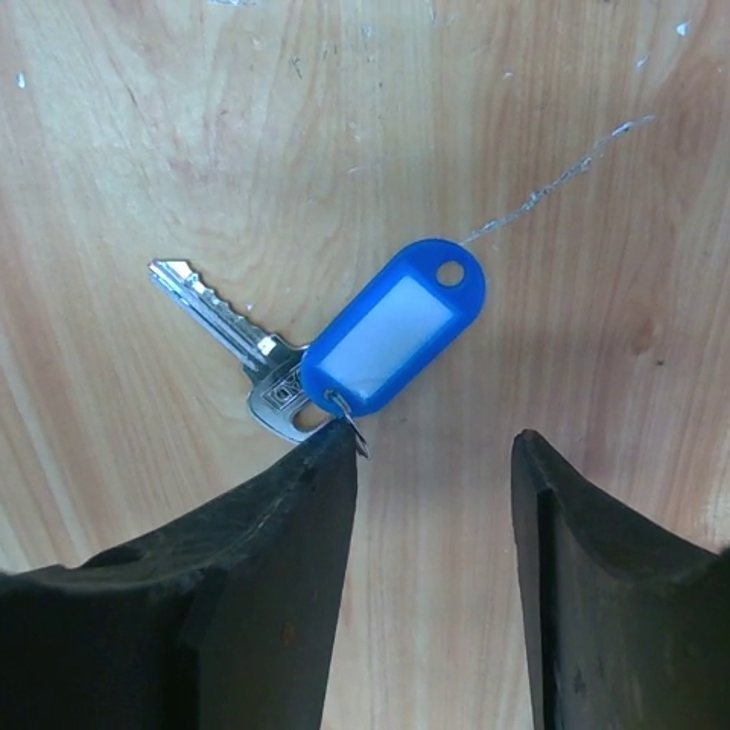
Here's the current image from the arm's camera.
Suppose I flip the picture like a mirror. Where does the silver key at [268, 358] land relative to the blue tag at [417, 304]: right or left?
right
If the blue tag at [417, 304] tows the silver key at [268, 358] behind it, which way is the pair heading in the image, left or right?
right
